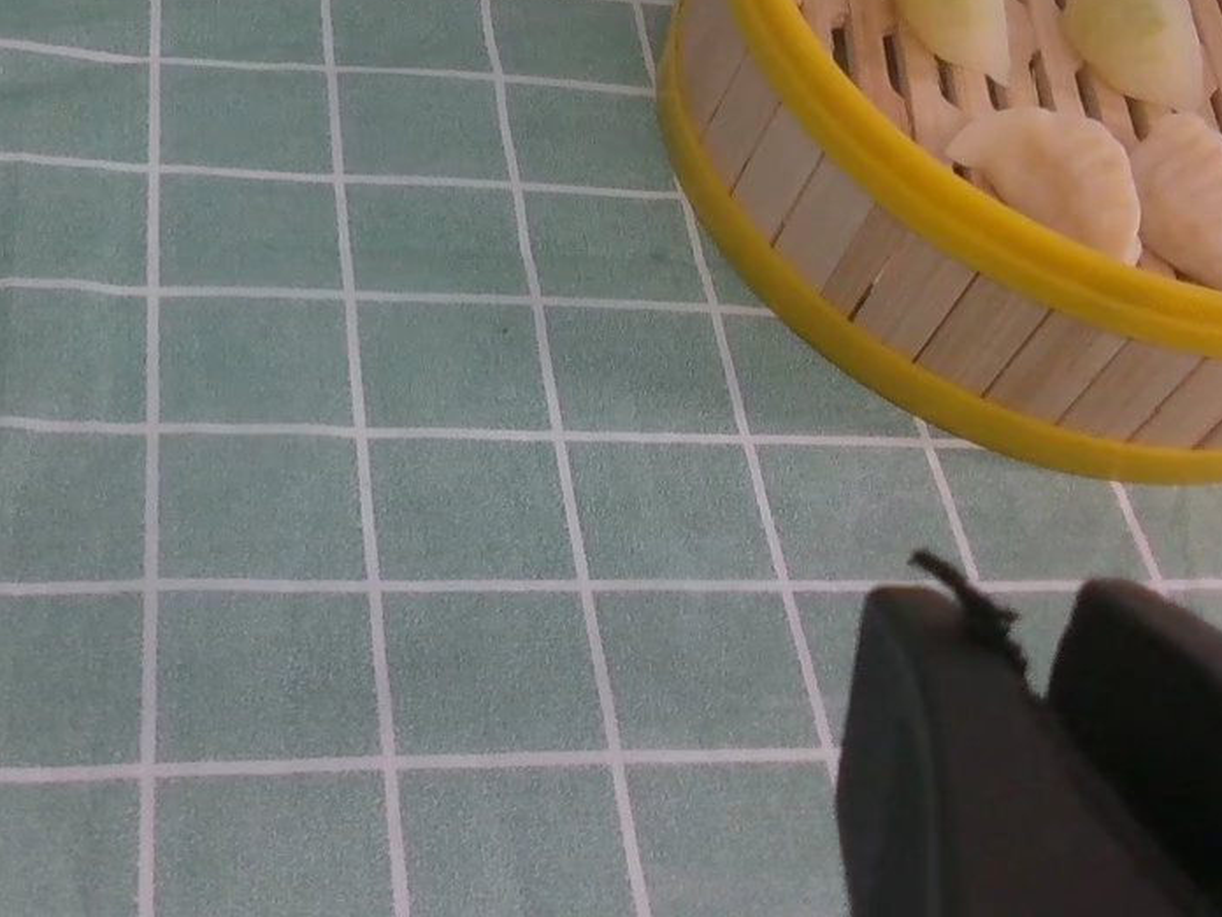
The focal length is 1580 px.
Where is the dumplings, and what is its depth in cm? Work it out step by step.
Location: (1047, 171)
Edges: (969, 123), (1140, 209)
Size in pixels = √((1140 - 969)² + (209 - 123)²) = 191 px
Physical size ≈ 4.6 cm
Depth = focal length × physical size / size in pixels = 1580 × 4.6 / 191 = 38.1 cm
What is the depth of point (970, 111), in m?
0.42
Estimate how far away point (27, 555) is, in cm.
33.8
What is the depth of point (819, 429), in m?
0.40
